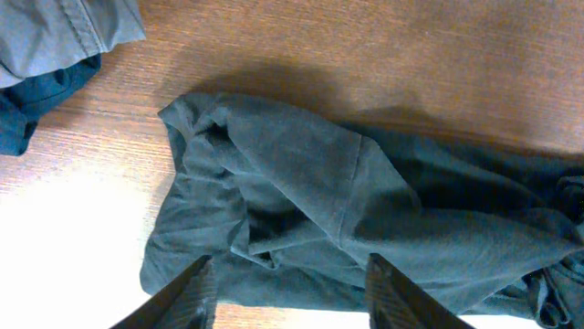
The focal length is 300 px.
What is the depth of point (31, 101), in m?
0.188
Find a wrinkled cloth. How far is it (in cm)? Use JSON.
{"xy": [303, 193], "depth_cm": 17.7}
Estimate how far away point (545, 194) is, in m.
0.250
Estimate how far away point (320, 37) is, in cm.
21.4
